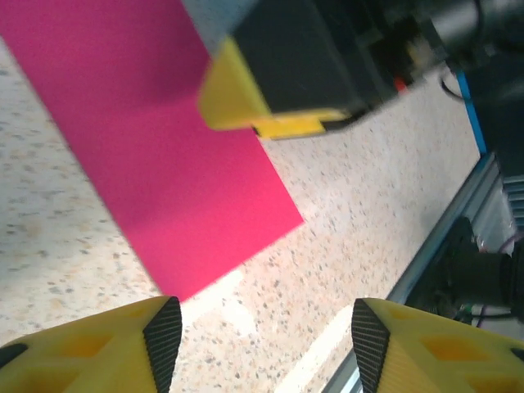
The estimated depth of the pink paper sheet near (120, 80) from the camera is 7.1 inches.
